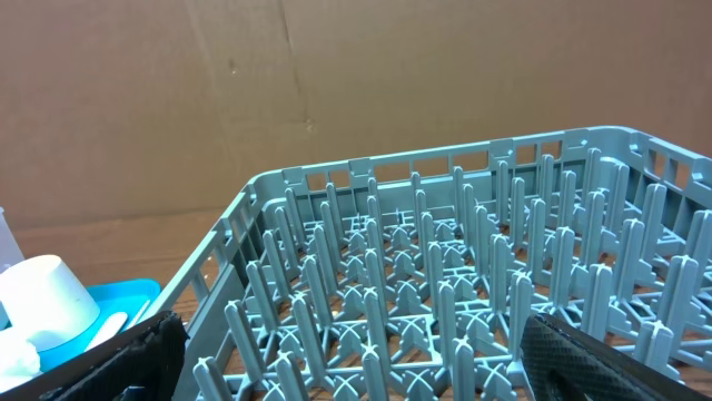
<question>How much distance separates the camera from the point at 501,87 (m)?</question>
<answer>0.543m</answer>
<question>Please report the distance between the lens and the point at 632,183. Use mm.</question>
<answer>422mm</answer>
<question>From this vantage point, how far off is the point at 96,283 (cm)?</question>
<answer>51.1cm</answer>
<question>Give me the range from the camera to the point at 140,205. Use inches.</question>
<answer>27.6in</answer>
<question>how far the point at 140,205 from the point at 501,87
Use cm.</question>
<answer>68.2cm</answer>
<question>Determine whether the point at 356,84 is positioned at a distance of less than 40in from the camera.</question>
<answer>yep</answer>
